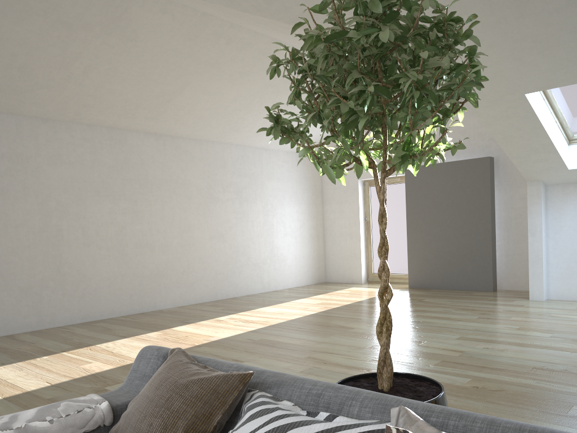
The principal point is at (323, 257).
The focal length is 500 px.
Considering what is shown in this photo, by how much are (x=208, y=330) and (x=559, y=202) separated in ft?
16.8

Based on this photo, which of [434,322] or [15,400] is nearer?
[15,400]

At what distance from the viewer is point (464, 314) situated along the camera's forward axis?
6.37 meters

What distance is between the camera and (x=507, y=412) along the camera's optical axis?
9.86ft

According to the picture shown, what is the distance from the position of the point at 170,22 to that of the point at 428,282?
19.4 feet

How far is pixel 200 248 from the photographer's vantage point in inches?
335

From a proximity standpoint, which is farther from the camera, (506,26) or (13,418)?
(506,26)

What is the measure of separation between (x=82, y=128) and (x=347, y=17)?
4.28m

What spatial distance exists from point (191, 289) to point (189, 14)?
14.1 ft

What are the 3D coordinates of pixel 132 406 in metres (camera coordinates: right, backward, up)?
(-0.64, -1.67, -0.49)

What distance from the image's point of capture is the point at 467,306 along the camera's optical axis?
6.93 metres

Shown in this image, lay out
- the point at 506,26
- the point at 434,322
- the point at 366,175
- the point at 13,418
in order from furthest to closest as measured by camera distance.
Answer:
the point at 366,175, the point at 434,322, the point at 506,26, the point at 13,418

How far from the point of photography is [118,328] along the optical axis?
6382 mm

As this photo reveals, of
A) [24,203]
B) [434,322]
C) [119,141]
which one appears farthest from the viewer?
[119,141]

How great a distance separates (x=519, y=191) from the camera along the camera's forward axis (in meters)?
8.27

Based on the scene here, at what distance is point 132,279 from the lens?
7548 mm

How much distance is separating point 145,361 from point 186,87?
580cm

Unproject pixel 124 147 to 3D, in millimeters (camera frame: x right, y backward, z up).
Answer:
(-2956, -7456, 1648)

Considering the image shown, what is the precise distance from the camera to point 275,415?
1.34m

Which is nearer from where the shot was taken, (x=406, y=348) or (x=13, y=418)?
(x=13, y=418)

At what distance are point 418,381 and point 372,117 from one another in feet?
3.36

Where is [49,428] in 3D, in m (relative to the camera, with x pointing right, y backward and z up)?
(-0.89, -1.62, -0.55)

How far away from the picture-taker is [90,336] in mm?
5939
